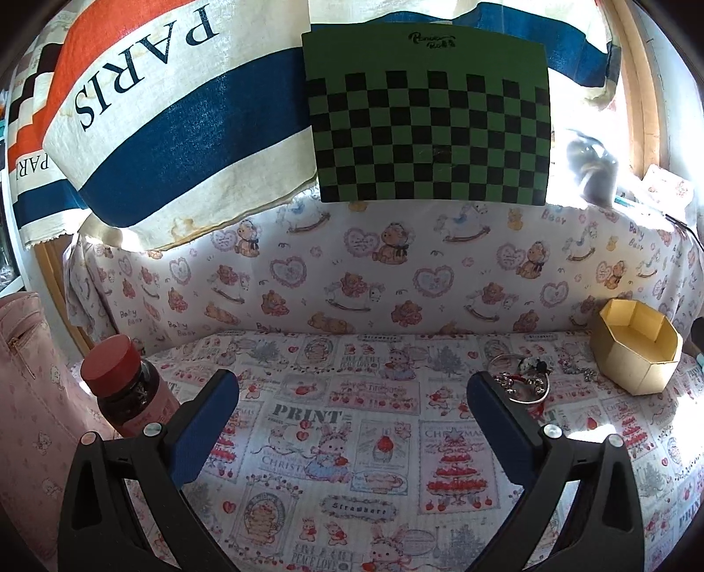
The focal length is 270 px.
### Given 3.9 inches, is pixel [467, 117] nearer the camera than that? (Y/N)
N

### What's the z-distance of pixel [169, 232] from the camera? Roughly is fine. Spell it out.
seven inches

### Pixel [509, 361] is how far from the camera? Roughly is fine. Spell it out.
eight inches

